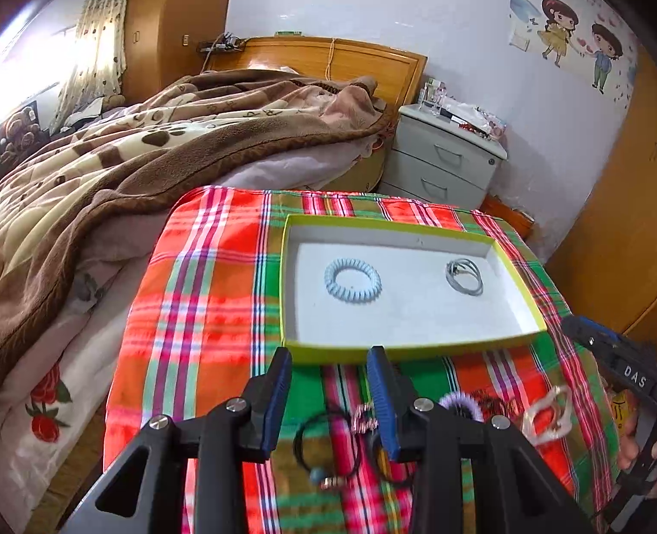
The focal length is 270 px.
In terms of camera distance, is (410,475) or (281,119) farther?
(281,119)

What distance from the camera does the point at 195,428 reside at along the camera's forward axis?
65 millimetres

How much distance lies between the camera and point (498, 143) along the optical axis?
0.782 metres

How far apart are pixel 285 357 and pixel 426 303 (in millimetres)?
185

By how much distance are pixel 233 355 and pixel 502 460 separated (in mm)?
184

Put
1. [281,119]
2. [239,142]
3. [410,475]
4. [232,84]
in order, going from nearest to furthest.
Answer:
1. [410,475]
2. [239,142]
3. [281,119]
4. [232,84]

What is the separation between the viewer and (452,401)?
16.0 centimetres

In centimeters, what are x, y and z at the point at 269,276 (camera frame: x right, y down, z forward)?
(-5.6, 0.9, 24.5)

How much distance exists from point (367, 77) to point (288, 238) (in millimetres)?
926

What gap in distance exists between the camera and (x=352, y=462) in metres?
0.142

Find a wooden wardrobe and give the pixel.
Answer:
(624, 214)

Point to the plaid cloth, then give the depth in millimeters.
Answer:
(194, 316), 199 millimeters

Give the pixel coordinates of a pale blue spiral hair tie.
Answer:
[352,279]

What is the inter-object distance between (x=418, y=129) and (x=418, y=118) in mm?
42

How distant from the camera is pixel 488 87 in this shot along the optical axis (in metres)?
0.877

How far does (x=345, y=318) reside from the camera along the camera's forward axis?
0.224 meters

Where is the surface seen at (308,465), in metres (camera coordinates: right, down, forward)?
(-0.013, 0.128, 0.136)

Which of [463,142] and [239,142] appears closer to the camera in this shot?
[239,142]

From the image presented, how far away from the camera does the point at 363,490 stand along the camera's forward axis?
0.127 meters

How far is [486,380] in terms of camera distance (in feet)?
0.651

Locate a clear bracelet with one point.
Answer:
[547, 415]

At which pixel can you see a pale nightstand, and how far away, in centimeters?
(443, 158), 80.0 centimeters

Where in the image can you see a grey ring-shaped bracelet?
(464, 277)
